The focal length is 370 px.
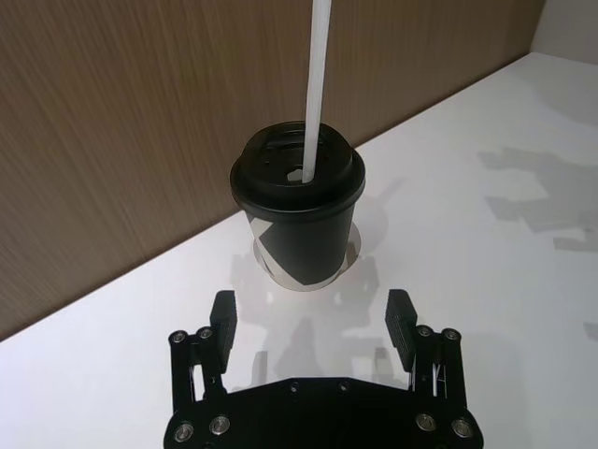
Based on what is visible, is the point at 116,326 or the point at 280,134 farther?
the point at 116,326

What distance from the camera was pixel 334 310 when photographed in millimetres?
278

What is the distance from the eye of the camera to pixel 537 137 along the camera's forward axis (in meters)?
0.441

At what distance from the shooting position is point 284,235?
9.44 inches

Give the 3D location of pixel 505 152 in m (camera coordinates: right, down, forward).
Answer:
(0.239, -0.085, 0.420)

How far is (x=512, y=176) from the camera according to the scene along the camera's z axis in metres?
0.388

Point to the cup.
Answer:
(299,224)

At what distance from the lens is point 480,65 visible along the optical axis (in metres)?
0.532

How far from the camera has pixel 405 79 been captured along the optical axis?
1.422 ft

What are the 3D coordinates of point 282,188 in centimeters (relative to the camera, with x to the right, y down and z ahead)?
(-0.9, -2.3, 21.9)

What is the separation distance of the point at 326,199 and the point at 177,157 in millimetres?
143

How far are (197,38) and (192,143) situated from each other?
0.079 m

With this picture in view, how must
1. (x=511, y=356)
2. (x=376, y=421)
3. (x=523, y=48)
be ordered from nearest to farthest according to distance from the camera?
(x=376, y=421), (x=511, y=356), (x=523, y=48)

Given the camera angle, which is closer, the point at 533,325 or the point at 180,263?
the point at 533,325

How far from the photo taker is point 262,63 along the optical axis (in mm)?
303

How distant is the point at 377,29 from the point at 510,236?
0.773ft

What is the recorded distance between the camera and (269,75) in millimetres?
314

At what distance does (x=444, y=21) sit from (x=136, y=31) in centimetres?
35.0
